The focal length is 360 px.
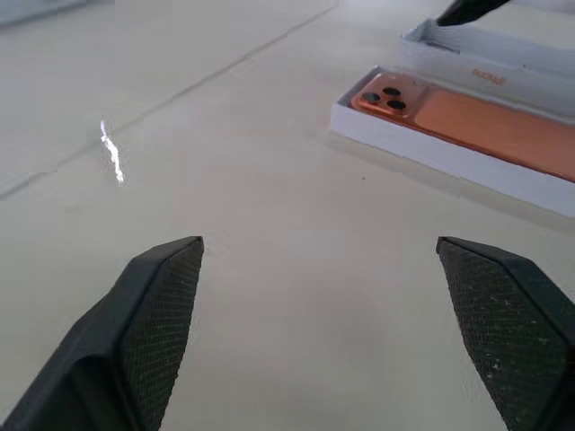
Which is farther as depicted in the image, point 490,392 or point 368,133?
point 368,133

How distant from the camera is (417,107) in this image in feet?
0.821

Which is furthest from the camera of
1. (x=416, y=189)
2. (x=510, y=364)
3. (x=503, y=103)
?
(x=503, y=103)

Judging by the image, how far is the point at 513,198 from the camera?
0.219m

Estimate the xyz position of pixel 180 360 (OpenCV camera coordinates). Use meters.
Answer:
(-0.025, 0.033, 0.080)

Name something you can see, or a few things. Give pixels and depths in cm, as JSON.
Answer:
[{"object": "phone", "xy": [467, 121], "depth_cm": 24.3}]

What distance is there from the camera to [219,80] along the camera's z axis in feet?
0.996

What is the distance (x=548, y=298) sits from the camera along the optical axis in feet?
0.212

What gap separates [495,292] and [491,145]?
18.1 centimetres

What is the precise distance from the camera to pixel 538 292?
66 millimetres

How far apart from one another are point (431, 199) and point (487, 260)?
143 millimetres

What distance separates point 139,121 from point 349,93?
15.3 centimetres

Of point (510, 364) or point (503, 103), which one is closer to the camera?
point (510, 364)

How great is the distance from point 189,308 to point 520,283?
2.88 inches

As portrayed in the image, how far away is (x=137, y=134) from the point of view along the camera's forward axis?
240 mm

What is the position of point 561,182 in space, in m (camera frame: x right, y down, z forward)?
(0.157, -0.020, 0.201)

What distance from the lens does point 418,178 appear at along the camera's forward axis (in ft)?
0.744

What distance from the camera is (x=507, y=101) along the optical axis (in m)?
0.327
